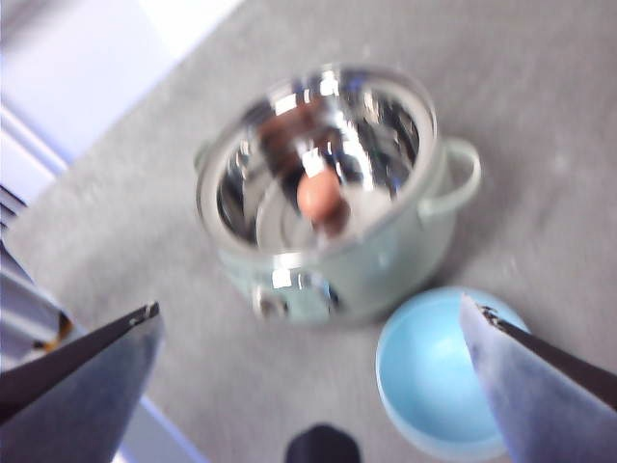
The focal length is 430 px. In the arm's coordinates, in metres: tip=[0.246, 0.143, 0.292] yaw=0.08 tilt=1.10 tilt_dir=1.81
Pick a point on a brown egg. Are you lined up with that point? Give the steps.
Brown egg: at (318, 190)
Going straight down, the gripper lands: below the image
Gap right in the image ≈ -0.051 m
Gap up in the image ≈ 0.249 m
Image right, in the arm's axes = (cos(yaw), sin(yaw)) = (cos(0.08), sin(0.08)) = (0.997, 0.080)
Image up, in the arm's axes = (-sin(yaw), cos(yaw)) = (-0.080, 0.997)
Move = gap right · image right + gap up · image up = -0.051 · (0.997, 0.080) + 0.249 · (-0.080, 0.997) = (-0.071, 0.244) m
Target = tip + move = (0.246, 0.143) + (-0.071, 0.244) = (0.175, 0.387) m
Distance to move = √((-0.071)² + 0.244²) = 0.254 m
Lined up (within 0.02 m)? 0.254 ≥ 0.02, so no
